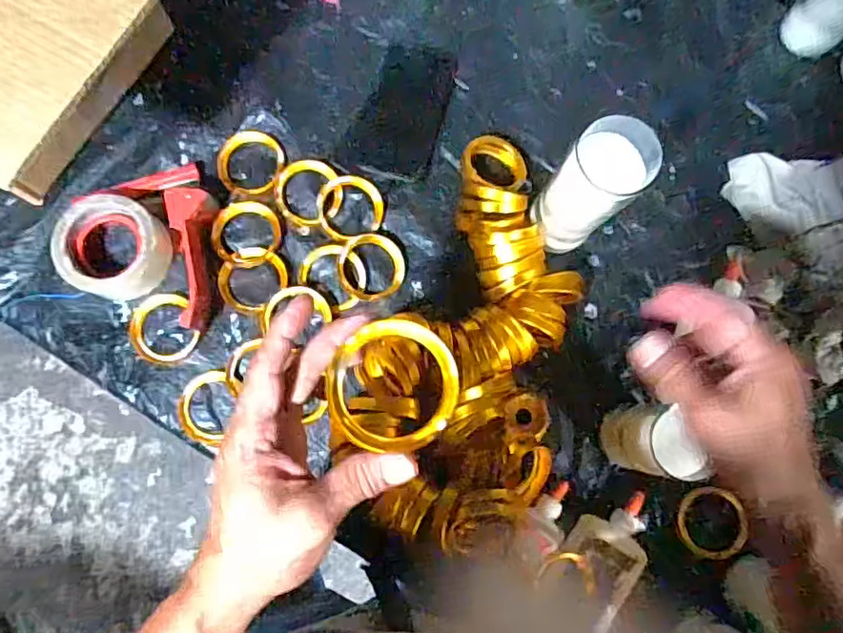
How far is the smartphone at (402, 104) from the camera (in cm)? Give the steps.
Opposite edges: (423, 45), (383, 174)
Physical size parallel to the image plane ≈ 15.3 cm
Size in the image = √((423 − 383)² + (174 − 45)²) = 135 px
Focal length ≈ 600 px
Depth = focal length × physical size / size in the image = 600 × 15.3 / 135 = 68.0 cm
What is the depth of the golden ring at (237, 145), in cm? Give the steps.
Opposite edges: (216, 162), (286, 162)
Physical size parallel to the image plane ≈ 7.8 cm
Size in the image = 286 − 216 = 70 px
Depth = focal length × physical size / size in the image = 600 × 7.8 / 70 = 66.9 cm
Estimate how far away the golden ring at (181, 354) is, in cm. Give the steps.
Opposite edges: (127, 332), (201, 332)
Physical size parallel to the image plane ≈ 7.8 cm
Size in the image = 201 − 127 = 74 px
Depth = focal length × physical size / size in the image = 600 × 7.8 / 74 = 63.2 cm
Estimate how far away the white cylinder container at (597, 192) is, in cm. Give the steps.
Opposite edges: (542, 239), (655, 131)
Physical size parallel to the image plane ≈ 14.8 cm
Size in the image = √((655 − 542)² + (239 − 131)²) = 156 px
Depth = focal length × physical size / size in the image = 600 × 14.8 / 156 = 56.9 cm
